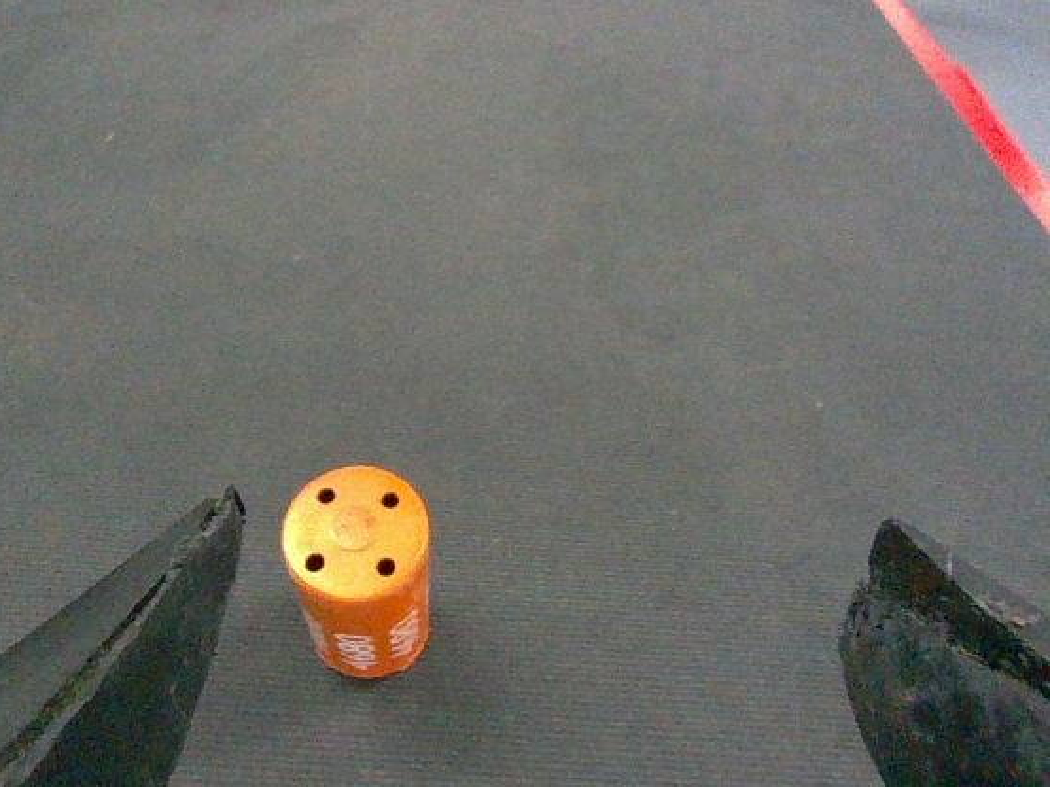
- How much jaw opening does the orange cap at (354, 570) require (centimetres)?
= 4.3
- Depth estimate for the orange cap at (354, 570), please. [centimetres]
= 22.2
